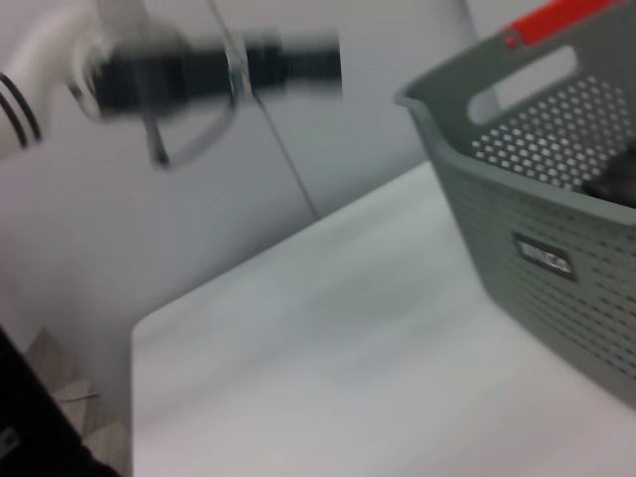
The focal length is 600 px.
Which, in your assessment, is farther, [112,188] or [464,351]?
[112,188]

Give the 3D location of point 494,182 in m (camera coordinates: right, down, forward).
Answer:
(0.102, -0.035, 0.361)

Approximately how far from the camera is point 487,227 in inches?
16.98

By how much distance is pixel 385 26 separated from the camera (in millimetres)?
824

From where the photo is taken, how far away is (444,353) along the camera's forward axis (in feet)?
1.62

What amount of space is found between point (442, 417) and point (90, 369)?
22.26 inches

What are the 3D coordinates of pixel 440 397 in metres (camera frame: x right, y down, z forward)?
(0.087, 0.117, 0.454)

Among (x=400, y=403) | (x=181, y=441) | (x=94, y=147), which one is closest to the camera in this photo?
(x=400, y=403)

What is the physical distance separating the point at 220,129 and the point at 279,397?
399mm

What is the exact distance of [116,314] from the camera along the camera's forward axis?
817 mm

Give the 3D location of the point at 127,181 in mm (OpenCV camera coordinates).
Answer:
(-251, -76, 774)

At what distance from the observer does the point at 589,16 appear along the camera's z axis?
0.53m

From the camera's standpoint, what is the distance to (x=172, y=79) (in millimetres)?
404

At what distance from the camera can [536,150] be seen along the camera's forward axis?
0.55 metres

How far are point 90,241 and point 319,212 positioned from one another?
0.31 meters

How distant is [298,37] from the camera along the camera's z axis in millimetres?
792

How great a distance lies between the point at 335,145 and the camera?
852mm

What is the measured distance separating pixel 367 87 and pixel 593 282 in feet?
1.86

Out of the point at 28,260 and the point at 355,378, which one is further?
the point at 28,260

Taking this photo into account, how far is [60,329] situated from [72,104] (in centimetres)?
29.2

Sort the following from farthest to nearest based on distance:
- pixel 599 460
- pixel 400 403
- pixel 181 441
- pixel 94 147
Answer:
pixel 94 147
pixel 181 441
pixel 400 403
pixel 599 460

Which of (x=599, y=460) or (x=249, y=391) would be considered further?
(x=249, y=391)

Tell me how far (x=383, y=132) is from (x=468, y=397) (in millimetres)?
506
